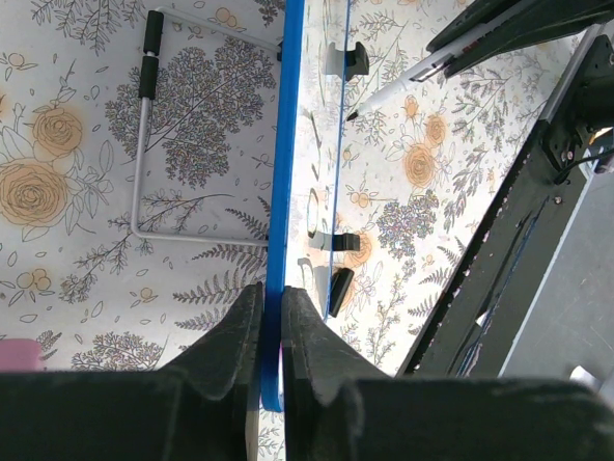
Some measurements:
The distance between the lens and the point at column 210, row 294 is 0.318 m.
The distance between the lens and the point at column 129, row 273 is 0.286 m.
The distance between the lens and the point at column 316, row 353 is 0.085 m.
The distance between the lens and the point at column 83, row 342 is 0.272 m.
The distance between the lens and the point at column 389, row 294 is 0.418 m.
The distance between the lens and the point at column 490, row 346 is 0.502 m.
